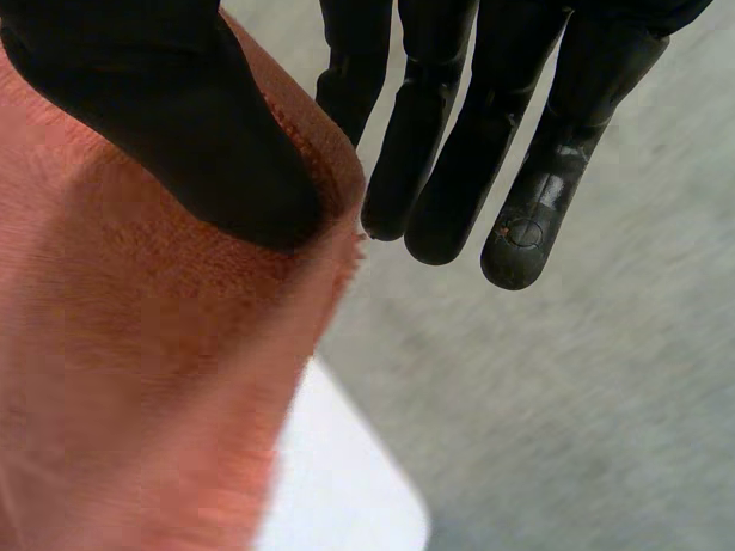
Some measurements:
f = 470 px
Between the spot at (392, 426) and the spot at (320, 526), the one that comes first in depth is the spot at (320, 526).
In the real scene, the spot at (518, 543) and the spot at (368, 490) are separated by 281 millimetres, point to point.
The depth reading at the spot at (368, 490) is 693 millimetres.
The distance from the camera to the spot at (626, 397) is 680 millimetres.
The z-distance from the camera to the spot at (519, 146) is 673 millimetres.
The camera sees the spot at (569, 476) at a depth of 722 millimetres.
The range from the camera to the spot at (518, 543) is 763 millimetres.
